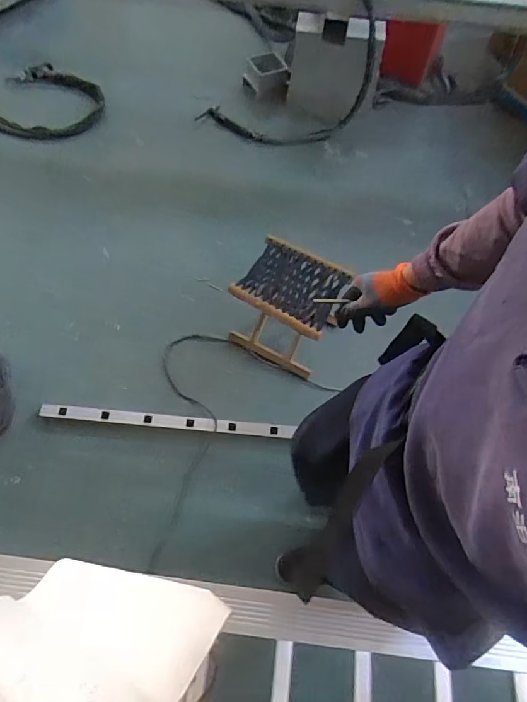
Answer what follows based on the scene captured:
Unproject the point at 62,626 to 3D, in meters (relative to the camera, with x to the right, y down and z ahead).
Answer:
(-0.190, 0.259, 0.433)

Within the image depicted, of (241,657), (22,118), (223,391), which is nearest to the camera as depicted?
(241,657)

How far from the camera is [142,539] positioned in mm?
1274

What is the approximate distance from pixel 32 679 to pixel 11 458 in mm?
1086

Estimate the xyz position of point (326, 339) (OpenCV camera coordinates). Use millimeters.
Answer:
(210, -37, 1523)

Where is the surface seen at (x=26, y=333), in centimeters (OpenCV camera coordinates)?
(-72.5, -5.3, 140.9)

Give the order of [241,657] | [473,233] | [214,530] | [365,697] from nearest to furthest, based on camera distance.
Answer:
[473,233]
[365,697]
[241,657]
[214,530]

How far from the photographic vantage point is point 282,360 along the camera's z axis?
5.028ft

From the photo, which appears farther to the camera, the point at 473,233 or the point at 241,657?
the point at 241,657

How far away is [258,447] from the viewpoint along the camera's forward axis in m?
1.387

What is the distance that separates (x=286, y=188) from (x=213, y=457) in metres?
1.362

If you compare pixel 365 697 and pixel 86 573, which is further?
pixel 365 697

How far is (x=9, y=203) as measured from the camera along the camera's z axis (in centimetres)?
171.5

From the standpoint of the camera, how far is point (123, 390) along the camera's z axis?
1.413m

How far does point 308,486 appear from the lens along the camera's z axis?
0.873 meters

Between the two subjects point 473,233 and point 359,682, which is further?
point 359,682

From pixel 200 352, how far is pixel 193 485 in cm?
41.6

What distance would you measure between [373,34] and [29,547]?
7.177 ft

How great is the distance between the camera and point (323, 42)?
1.781m

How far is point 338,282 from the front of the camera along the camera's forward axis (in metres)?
1.413

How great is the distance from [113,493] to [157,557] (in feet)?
0.721

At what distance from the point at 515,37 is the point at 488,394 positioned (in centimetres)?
222.6

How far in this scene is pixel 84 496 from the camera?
131.0 cm
